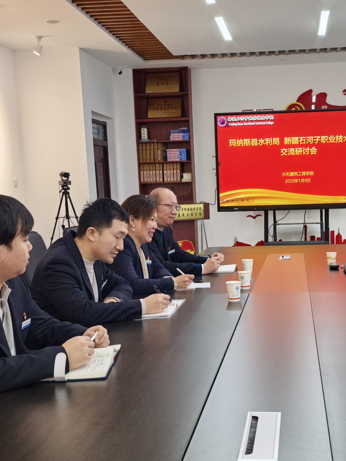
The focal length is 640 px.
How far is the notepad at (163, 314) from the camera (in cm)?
280.8
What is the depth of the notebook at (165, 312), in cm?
280.8
